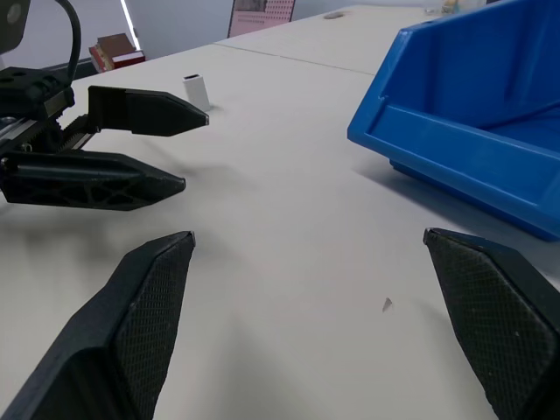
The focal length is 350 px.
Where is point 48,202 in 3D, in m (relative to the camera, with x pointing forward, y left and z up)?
(0.158, 0.107, 0.005)

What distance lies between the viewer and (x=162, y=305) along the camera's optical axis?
0.250 feet

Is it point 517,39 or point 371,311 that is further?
point 517,39

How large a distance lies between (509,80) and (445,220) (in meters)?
0.11

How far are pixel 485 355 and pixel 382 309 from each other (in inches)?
2.62

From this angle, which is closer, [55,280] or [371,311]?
[371,311]

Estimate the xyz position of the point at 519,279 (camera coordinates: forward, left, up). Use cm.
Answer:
(6.7, -4.8, -1.3)

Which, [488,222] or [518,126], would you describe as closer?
[488,222]

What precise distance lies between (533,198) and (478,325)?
3.18 inches

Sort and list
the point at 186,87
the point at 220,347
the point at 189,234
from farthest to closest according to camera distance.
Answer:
the point at 186,87
the point at 220,347
the point at 189,234

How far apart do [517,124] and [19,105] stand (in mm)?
295

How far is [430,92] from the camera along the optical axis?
0.646ft

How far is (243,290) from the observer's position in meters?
0.15

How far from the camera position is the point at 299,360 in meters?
0.12

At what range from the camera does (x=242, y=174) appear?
0.793 ft

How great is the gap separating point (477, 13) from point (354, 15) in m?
0.66

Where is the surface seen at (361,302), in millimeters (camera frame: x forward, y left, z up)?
(142, -35, -37)

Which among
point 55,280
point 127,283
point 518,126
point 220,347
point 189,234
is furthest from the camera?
point 518,126

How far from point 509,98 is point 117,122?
254 millimetres

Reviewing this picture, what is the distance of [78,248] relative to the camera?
19.6 cm

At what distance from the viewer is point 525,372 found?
0.198 feet

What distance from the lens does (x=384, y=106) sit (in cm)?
18.7

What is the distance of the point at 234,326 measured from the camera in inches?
5.50
